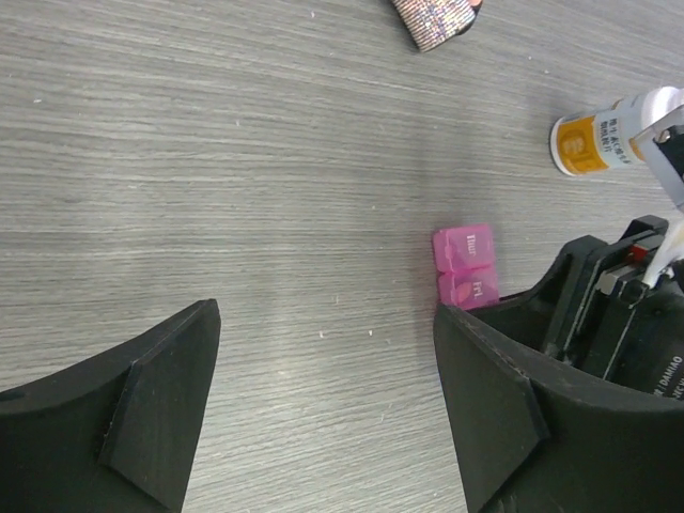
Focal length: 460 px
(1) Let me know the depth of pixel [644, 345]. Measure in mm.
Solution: 202 mm.
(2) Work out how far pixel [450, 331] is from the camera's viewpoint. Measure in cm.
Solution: 13.2 cm.
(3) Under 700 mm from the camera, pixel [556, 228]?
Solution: Yes.
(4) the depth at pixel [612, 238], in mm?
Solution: 424 mm.
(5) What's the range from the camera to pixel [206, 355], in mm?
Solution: 136 mm.
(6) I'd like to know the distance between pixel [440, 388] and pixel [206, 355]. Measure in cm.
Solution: 21.9 cm.
